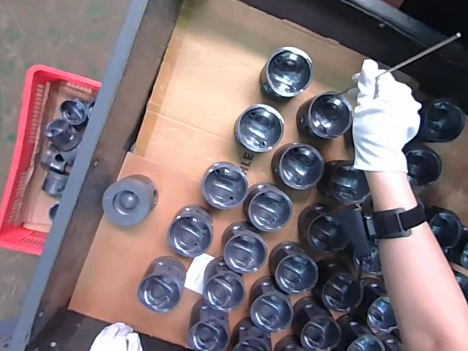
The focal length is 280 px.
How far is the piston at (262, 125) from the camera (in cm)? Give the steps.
Opposite edges: (234, 128), (284, 128)
Real span ≈ 9.9 cm
Span in the image = 284 - 234 = 50 px
Depth = focal length · real span / span in the image = 280 · 9.9 / 50 = 55.4 cm
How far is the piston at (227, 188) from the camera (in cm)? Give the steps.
Opposite edges: (225, 161), (225, 209)
Real span ≈ 9.6 cm
Span in the image = 209 - 161 = 48 px
Depth = focal length · real span / span in the image = 280 · 9.6 / 48 = 56.0 cm
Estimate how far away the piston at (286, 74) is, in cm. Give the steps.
Opposite edges: (285, 46), (285, 100)
Real span ≈ 10.5 cm
Span in the image = 100 - 46 = 54 px
Depth = focal length · real span / span in the image = 280 · 10.5 / 54 = 54.4 cm
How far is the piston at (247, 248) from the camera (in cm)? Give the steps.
Opposite edges: (243, 222), (243, 273)
Real span ≈ 10.8 cm
Span in the image = 273 - 222 = 51 px
Depth = focal length · real span / span in the image = 280 · 10.8 / 51 = 59.3 cm
